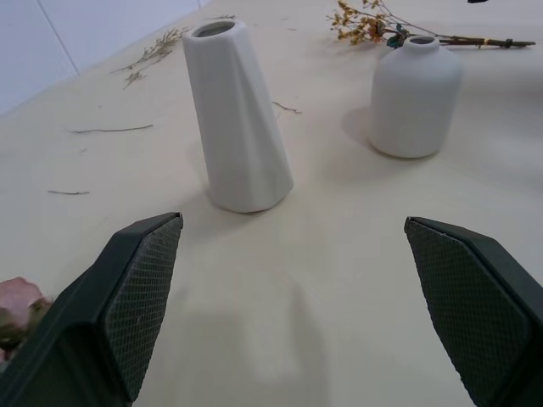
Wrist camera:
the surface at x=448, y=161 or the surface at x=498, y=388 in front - the surface at x=498, y=388
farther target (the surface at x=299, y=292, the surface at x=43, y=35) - the surface at x=43, y=35
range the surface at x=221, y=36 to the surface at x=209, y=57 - 1.4 cm
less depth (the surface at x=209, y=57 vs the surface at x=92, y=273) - the surface at x=92, y=273
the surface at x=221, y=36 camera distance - 19.9 cm
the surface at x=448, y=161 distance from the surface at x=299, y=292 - 18.5 cm
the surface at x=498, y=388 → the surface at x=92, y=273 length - 8.1 cm
